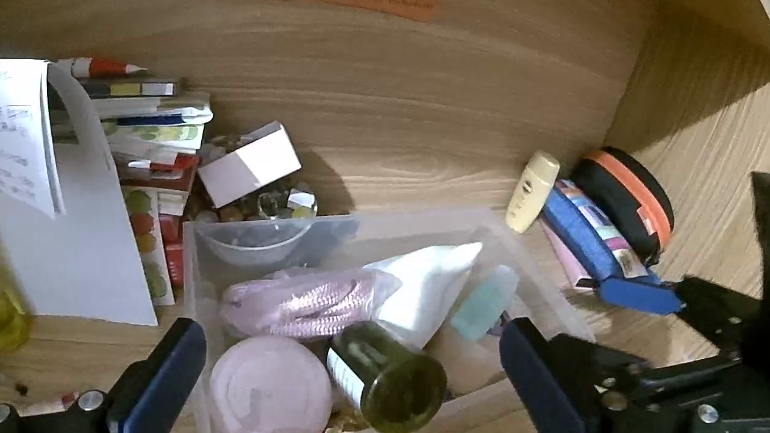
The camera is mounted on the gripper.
Operator: In a mirror-image copy of this photo, is the pink round lid to the right or left of the dark green bottle at (390, 382)? Answer in JSON.
Robot: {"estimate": "right"}
Operator: If a reach ended at the white pouch at (427, 281) instead of the pink round lid, which way must the arm go to fix it, left or right? Answer in JSON.
Robot: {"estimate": "left"}
Operator: The blue patterned pouch at (591, 244) would fall on which page of a book spread, right or left, if the image is printed mirrored? Answer in JSON.
Robot: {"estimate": "left"}
Operator: Reading the photo row by row from the top, which of the pink round lid or the white pouch at (427, 281) would you reach first? Answer in JSON.
Robot: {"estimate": "the white pouch"}
Operator: Hooking the blue patterned pouch at (591, 244) and towing it leftward across the picture would take it which way, away from the centre or toward the centre? Answer in JSON.
Robot: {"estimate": "toward the centre"}
